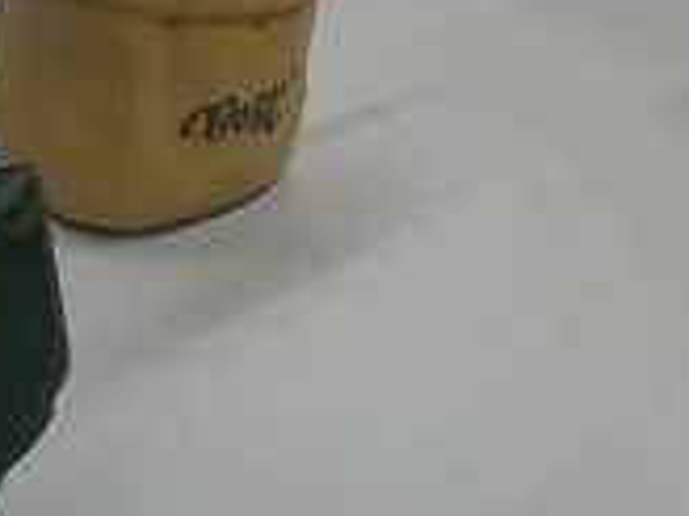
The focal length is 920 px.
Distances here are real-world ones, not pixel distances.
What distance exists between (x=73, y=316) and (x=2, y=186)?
0.128 metres

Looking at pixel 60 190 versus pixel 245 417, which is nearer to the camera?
pixel 245 417

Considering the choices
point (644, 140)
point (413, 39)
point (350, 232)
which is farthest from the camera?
point (413, 39)

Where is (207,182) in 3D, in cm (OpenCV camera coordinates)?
(-3.4, -1.9, 23.6)

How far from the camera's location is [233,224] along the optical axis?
250mm

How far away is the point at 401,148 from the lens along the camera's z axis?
306 millimetres

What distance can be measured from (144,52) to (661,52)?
1.027 feet

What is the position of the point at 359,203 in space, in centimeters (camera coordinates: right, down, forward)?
(0.5, -1.6, 27.2)

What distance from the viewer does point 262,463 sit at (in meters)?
0.184

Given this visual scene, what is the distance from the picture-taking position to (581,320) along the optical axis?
24.3cm

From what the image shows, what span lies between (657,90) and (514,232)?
16.7 centimetres

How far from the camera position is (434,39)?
15.50 inches

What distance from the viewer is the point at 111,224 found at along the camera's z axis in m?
0.231

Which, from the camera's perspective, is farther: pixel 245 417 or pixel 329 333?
pixel 329 333

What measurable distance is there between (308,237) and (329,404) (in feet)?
0.210

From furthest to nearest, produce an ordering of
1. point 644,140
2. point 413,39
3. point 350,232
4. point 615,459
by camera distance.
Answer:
point 413,39 > point 644,140 > point 350,232 > point 615,459

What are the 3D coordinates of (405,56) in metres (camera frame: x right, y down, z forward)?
(0.025, -0.082, 0.370)

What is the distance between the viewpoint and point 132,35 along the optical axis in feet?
0.675

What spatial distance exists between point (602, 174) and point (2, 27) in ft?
0.652

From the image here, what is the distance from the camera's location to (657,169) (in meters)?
0.329

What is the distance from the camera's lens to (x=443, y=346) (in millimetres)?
224

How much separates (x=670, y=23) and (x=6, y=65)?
1.228 feet

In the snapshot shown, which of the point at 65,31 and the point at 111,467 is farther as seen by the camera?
the point at 65,31
